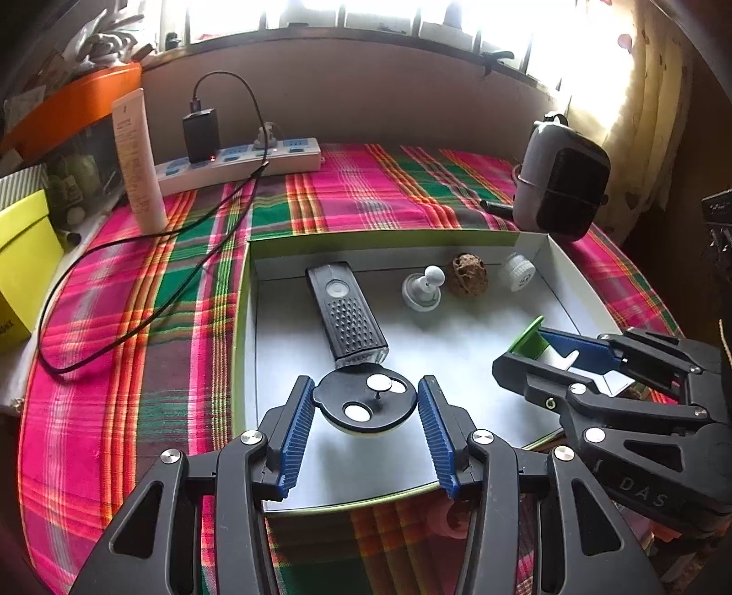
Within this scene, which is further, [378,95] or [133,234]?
[378,95]

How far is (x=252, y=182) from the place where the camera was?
0.28 meters

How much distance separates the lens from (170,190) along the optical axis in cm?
26.6

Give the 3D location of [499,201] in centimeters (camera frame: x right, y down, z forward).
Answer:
(17.5, -14.3, 32.1)

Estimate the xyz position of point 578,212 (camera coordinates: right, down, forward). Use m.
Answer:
(0.235, -0.109, 0.233)

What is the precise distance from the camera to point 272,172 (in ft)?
0.97

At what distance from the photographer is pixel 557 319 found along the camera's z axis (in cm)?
18.8

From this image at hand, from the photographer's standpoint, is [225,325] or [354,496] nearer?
[354,496]

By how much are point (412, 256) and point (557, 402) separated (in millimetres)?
135

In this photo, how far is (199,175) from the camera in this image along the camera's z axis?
0.27 metres

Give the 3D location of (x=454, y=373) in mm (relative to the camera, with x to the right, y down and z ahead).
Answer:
(50, 36, 152)

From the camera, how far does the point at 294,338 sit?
0.16m

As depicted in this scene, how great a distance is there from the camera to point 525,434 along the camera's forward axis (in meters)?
0.13

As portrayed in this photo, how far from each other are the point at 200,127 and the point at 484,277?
0.35 meters

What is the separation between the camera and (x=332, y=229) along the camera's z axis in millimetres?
231

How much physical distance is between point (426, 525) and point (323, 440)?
6.4 cm

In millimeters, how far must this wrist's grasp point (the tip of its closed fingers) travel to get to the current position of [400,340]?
42

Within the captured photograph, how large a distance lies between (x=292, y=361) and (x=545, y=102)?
0.77m

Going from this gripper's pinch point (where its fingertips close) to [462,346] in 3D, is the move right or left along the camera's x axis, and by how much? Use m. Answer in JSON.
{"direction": "right", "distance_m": 0.059}

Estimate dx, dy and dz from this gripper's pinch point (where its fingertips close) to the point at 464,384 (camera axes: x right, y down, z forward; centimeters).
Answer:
(5.5, 0.7, 1.7)

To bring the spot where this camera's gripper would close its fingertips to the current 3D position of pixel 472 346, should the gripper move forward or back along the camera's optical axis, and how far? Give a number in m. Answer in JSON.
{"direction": "forward", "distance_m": 0.034}

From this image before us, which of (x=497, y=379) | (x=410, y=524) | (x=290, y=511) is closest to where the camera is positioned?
(x=290, y=511)

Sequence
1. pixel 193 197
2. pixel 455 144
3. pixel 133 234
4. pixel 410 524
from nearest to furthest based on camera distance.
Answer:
1. pixel 410 524
2. pixel 133 234
3. pixel 193 197
4. pixel 455 144

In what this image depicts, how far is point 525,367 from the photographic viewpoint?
0.11 m

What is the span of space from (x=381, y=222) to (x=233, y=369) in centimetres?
18.8

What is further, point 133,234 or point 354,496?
point 133,234

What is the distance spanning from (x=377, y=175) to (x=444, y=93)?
0.31m
